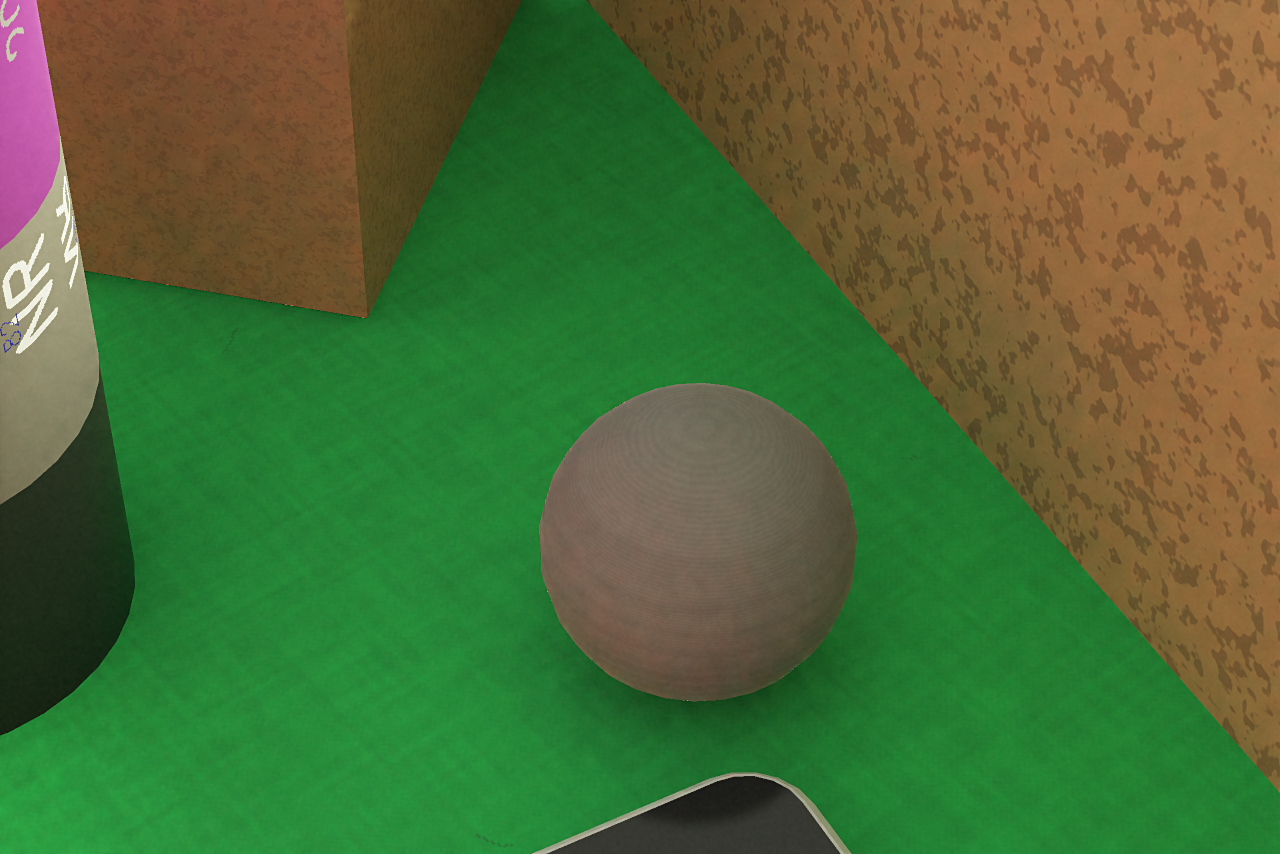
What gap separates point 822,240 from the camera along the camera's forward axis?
0.409 m

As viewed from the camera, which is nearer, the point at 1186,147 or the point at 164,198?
the point at 1186,147

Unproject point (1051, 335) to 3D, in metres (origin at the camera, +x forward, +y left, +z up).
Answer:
(0.351, -0.058, 0.013)

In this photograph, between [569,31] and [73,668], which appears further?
[569,31]

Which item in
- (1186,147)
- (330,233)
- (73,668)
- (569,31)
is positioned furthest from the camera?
(569,31)

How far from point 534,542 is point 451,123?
9.8cm

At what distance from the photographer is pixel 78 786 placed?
33.1 centimetres

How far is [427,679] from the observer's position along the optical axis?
13.61 inches

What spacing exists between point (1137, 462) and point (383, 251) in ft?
0.427

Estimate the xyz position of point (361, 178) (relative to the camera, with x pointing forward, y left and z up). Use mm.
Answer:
(383, 43, 38)

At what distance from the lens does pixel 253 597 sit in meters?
0.356

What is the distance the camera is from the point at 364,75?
14.78 inches

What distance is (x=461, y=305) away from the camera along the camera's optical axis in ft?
1.326

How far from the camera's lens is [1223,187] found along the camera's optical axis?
30.3 centimetres

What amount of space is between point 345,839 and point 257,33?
0.395 feet

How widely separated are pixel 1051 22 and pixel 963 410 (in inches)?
2.96

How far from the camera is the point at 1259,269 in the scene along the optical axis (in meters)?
0.302

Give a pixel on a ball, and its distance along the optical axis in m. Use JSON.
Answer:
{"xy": [698, 542], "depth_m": 0.314}
